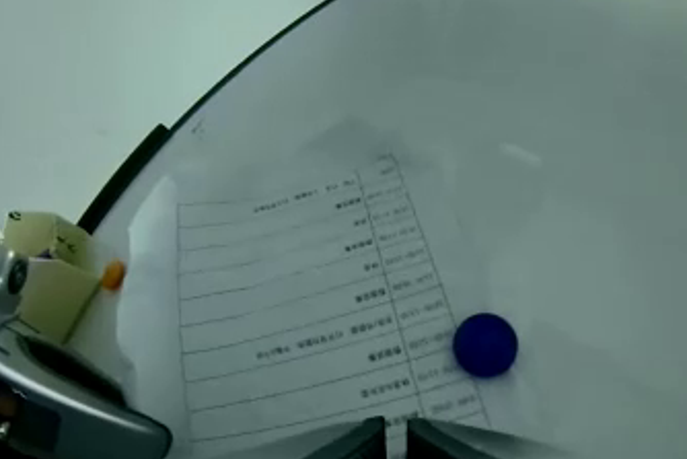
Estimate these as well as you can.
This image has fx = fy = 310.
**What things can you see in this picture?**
Printed paper, blue round object, yellowish blocky object, small orange object, white surface with dark edge, gripper parts

**If I drew a straight line from the sheet located at (303,291) to the magnet located at (484,344), how long would it be?**
102 millimetres

**From this photo, how wide is the magnet located at (484,344)?**
28 millimetres

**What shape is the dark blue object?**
Round

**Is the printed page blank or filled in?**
It is filled in with a printed table containing rows of text.

**What depth would a depth sensor at the camera report for the magnet located at (484,344)?**
132 millimetres

